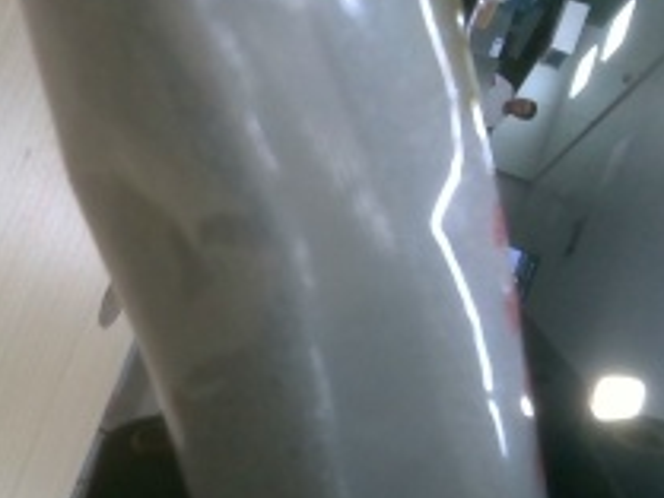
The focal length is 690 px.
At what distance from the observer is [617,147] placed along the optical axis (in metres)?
3.928

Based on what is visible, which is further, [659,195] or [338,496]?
[659,195]

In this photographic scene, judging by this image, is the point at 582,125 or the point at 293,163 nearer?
the point at 293,163

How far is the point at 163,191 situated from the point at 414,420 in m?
0.030

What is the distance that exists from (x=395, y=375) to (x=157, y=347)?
2.3cm

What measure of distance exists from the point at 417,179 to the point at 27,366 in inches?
15.93

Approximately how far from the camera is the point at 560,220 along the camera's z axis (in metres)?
4.012

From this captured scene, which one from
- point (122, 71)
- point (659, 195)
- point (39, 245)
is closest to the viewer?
point (122, 71)

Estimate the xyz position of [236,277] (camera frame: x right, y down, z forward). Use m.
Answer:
(-0.008, 0.003, 0.060)

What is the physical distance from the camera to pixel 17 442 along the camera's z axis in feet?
1.427

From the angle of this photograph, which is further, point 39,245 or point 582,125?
point 582,125

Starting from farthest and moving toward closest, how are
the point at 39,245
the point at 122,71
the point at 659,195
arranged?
the point at 659,195 → the point at 39,245 → the point at 122,71

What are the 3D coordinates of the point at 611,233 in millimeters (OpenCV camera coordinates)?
(1535, -83, 3899)

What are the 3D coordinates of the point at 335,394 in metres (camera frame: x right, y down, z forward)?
(0.000, 0.013, 0.061)

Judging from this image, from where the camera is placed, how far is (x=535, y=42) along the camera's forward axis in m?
3.586

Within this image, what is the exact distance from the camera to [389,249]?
0.203ft

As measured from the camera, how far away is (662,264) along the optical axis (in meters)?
3.702

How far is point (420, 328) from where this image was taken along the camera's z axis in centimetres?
6.3

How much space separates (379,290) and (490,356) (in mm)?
13

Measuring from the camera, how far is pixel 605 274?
3888mm

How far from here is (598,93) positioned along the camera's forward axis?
3.967 m

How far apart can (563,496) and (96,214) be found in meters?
0.054
